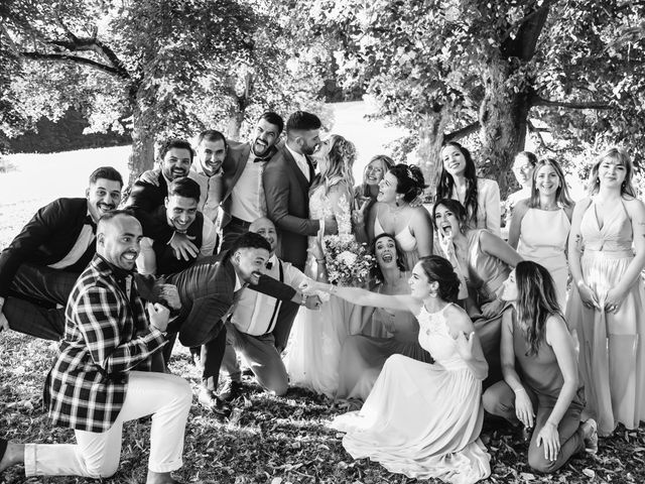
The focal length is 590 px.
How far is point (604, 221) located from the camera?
5254 mm

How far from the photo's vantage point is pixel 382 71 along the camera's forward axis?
12.2 meters

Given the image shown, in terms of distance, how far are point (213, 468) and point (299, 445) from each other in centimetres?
70

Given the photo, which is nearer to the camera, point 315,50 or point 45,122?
point 315,50

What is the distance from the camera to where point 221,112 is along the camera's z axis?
2164 cm

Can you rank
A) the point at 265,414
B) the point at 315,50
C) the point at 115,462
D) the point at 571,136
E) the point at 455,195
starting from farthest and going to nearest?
the point at 571,136 → the point at 315,50 → the point at 455,195 → the point at 265,414 → the point at 115,462

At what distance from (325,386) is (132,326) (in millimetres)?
2422

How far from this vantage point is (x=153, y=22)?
44.9ft

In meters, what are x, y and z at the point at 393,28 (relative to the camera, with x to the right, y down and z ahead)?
(1.35, -4.05, 11.29)

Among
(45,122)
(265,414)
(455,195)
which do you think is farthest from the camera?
(45,122)

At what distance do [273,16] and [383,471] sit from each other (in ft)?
42.2

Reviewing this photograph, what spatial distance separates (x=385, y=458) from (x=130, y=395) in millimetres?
1902

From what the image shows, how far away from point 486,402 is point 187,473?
2299mm

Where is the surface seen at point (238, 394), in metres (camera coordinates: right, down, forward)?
(-0.76, 1.38, 5.36)

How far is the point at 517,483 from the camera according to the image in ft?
13.7

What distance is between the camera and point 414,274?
15.3 feet

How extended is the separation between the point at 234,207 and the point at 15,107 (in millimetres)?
14374

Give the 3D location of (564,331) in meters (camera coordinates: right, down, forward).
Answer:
(1.81, 0.67, 4.43)

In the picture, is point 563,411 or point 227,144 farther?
point 227,144

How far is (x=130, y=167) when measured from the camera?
1659 centimetres

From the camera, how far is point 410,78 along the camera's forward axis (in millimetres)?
12930

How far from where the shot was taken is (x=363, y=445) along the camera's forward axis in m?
4.53

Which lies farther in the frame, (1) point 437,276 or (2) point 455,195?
(2) point 455,195
